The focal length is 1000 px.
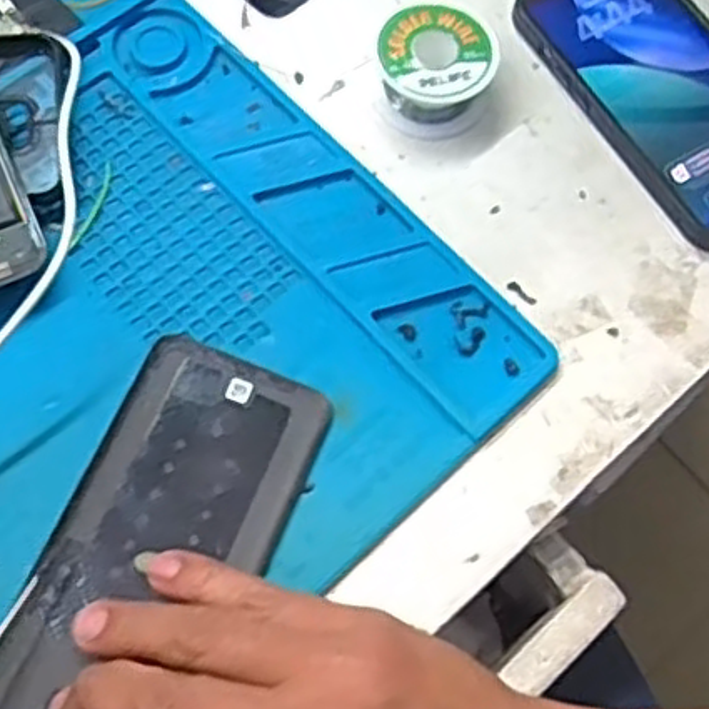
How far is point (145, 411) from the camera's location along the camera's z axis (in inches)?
14.84

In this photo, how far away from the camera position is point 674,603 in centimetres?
108.2

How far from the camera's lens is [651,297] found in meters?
0.407

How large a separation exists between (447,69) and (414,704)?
251 mm

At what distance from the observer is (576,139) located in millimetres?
433

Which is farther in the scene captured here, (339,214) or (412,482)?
(339,214)

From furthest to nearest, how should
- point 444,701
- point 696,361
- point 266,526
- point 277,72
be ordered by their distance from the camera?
point 277,72, point 696,361, point 266,526, point 444,701

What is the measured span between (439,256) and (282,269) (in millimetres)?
64

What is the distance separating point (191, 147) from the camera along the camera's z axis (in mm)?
420

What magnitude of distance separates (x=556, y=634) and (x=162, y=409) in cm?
16.8

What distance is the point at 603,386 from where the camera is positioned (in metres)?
0.393

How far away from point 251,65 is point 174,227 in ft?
0.282

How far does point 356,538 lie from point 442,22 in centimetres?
21.9

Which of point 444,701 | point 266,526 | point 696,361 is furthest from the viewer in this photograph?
point 696,361

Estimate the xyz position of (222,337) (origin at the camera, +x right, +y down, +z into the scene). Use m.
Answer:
(-0.052, -0.007, 0.390)

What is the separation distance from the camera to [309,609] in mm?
324

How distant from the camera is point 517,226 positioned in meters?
0.417

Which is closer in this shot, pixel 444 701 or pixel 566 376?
pixel 444 701

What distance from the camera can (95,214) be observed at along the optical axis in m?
0.406

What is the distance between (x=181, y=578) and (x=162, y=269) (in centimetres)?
12.5

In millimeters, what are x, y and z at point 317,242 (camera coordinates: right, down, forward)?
(-15, -46, 403)

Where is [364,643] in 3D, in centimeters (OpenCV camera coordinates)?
(0.3, 8.6, 30.8)

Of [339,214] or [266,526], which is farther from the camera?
[339,214]
